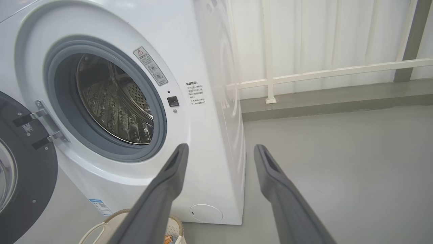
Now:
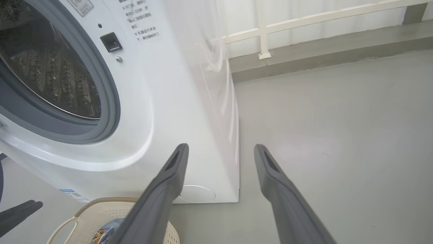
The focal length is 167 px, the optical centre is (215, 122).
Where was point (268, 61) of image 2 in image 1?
[273, 106]
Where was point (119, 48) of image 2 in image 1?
[177, 105]
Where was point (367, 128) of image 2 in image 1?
[356, 172]
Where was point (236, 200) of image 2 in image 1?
[240, 223]
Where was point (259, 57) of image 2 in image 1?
[266, 101]
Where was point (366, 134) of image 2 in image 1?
[354, 177]
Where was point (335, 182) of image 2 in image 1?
[324, 216]
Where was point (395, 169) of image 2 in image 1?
[377, 209]
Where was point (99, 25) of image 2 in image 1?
[168, 91]
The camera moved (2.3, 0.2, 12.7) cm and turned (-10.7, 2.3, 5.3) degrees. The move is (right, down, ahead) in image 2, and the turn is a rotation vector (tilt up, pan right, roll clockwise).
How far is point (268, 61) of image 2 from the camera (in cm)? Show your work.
In image 1: (273, 106)
Lens distortion: small
Without the rotation = (273, 106) rotated by (10.7, -2.3, -5.3) degrees = (264, 69)
Parallax in y = 69 − 61 = 8 px, too small to triangulate
Depth ≈ 92.9 cm
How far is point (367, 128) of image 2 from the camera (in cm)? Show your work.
In image 1: (356, 172)
Lens distortion: too large to triangulate
Depth ≈ 52.4 cm
